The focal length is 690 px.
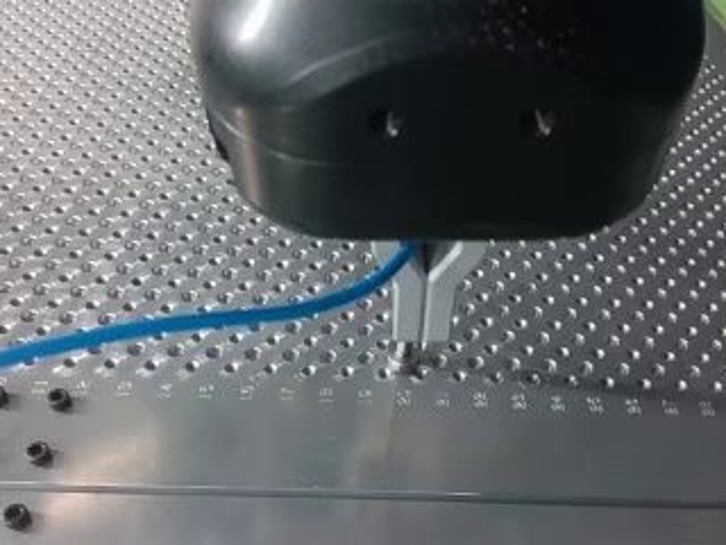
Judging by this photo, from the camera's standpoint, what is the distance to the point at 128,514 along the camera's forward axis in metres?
0.295

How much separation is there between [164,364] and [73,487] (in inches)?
2.93

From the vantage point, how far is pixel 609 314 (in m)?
0.405

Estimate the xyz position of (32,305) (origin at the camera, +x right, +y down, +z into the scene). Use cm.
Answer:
(-17.9, 1.8, 37.8)

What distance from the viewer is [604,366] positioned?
1.229 feet

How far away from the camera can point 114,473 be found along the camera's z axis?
1.012 ft

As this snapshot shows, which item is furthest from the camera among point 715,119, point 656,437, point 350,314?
point 715,119

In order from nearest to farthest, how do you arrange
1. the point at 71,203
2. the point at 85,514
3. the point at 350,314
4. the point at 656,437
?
the point at 85,514 → the point at 656,437 → the point at 350,314 → the point at 71,203

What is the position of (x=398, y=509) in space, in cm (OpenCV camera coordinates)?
(1.6, 10.6, 30.5)

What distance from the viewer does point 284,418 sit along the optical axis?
0.336m

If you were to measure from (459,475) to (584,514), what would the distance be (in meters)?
0.058

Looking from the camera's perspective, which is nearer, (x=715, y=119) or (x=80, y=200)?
(x=80, y=200)

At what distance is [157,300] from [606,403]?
0.249 meters

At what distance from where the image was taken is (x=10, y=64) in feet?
1.839

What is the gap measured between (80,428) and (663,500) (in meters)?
0.275

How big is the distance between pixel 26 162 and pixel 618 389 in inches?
15.79

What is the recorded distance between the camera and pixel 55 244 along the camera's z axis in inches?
16.33

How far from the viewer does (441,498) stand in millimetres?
311

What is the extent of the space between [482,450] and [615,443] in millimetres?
68

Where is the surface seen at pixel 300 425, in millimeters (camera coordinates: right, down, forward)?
(-30, 75, 334)

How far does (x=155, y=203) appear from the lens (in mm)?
449

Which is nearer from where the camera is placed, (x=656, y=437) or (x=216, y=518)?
(x=216, y=518)

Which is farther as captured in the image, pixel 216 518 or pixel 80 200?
pixel 80 200
